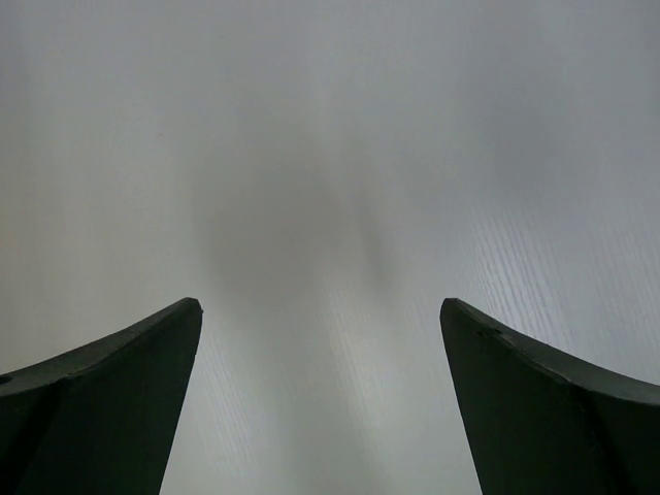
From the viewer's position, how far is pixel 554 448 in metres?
0.08

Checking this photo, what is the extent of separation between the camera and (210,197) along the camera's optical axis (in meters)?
0.37

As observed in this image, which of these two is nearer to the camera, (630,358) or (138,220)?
(630,358)

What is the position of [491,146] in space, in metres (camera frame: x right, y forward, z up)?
(0.128, 0.319, 0.083)

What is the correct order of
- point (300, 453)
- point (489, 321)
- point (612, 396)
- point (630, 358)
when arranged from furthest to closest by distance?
point (300, 453) → point (630, 358) → point (489, 321) → point (612, 396)

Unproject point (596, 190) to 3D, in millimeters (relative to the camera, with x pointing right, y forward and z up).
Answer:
(203, 304, 46)

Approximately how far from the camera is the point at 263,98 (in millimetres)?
357

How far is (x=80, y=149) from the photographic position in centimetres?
39.8

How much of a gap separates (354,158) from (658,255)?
241mm

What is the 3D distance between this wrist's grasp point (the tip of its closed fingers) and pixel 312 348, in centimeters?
21.1

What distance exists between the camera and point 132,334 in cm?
10.4

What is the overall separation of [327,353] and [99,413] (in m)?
0.27

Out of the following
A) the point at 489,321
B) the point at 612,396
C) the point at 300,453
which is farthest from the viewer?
the point at 300,453

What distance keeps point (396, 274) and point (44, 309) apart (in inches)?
14.02

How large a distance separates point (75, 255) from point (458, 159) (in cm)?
37.3

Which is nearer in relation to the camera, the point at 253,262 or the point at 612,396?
the point at 612,396

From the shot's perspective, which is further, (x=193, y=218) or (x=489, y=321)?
(x=193, y=218)

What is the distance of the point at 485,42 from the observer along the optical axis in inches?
12.61

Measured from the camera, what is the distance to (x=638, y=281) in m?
0.30

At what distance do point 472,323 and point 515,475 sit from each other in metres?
0.04

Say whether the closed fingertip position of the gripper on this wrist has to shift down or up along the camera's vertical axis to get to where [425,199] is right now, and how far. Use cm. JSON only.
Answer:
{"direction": "up", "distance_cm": 6.2}

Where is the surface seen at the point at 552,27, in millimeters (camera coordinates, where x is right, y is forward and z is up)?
(173, 310, 174)

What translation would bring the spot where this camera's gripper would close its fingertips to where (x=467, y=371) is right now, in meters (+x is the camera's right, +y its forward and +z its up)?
(0.045, -0.027, -0.016)

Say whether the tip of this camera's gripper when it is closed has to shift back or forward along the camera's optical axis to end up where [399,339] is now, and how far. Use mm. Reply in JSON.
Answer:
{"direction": "forward", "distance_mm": 186}

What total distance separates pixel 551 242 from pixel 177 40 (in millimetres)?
373

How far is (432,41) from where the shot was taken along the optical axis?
329 mm

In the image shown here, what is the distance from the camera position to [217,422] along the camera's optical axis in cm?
37.0
